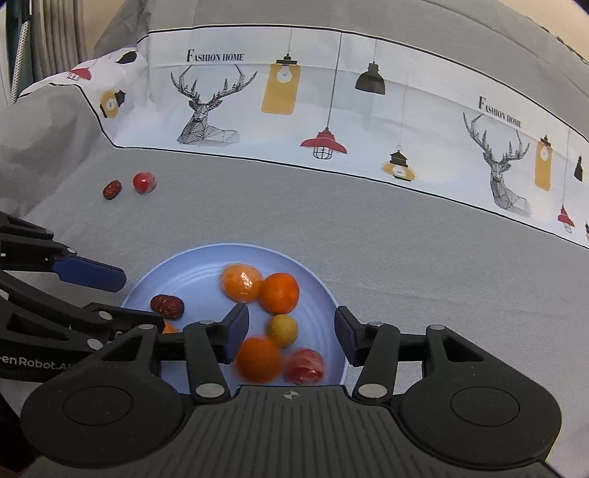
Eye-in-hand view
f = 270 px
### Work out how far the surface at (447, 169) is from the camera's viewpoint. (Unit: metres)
0.451 metres

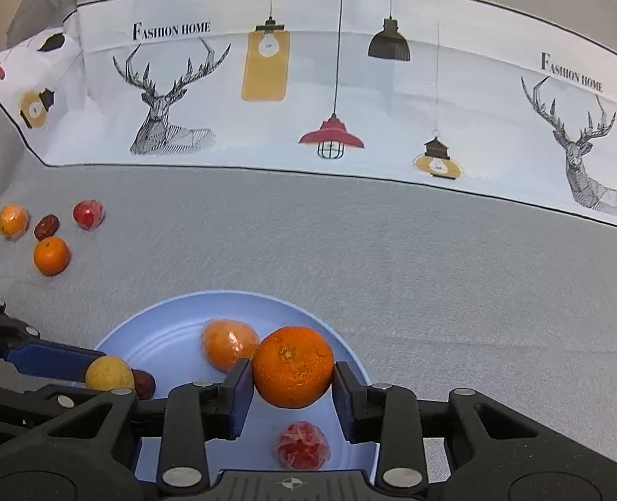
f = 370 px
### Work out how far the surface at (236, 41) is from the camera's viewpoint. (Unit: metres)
0.477 metres

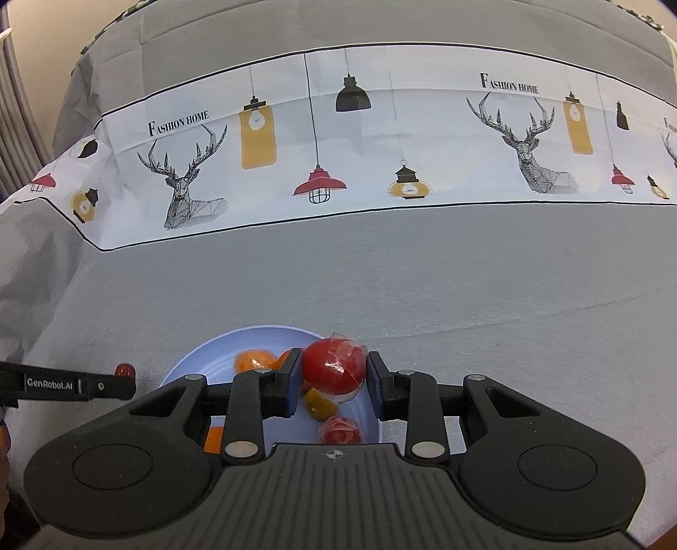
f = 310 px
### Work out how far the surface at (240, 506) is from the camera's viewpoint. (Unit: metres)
0.041 metres

